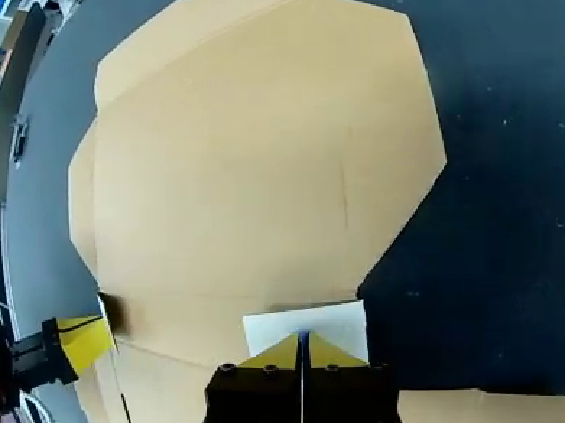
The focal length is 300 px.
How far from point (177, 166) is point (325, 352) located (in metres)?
0.117

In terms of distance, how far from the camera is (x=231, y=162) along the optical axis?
0.134m

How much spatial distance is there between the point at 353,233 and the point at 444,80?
2.60 inches

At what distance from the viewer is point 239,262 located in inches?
5.10

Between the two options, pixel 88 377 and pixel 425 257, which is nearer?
pixel 425 257

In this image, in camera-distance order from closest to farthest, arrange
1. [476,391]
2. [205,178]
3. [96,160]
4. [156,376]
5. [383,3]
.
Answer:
[476,391]
[383,3]
[205,178]
[156,376]
[96,160]

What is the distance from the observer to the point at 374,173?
0.336 ft

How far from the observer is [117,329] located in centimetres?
18.4

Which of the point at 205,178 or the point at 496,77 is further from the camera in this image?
the point at 205,178

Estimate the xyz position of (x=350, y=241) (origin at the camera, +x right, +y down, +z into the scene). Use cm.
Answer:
(2.4, 1.1, 10.5)

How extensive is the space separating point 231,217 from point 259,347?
0.186 ft

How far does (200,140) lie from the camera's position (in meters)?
0.145

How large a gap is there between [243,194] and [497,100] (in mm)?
108

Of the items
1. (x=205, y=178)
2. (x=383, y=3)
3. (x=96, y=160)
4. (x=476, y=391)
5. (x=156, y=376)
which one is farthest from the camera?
(x=96, y=160)

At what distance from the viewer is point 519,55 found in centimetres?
7.6

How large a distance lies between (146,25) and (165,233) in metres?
0.165

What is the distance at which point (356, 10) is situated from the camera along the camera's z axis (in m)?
0.107

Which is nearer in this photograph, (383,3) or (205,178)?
(383,3)

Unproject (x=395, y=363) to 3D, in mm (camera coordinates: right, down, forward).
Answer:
(40, 55, 95)

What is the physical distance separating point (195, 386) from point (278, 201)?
11.2cm

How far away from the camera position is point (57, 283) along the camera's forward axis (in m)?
0.255

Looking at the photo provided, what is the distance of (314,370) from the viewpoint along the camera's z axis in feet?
0.256

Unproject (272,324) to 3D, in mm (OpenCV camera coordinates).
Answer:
(-4, 45, 115)
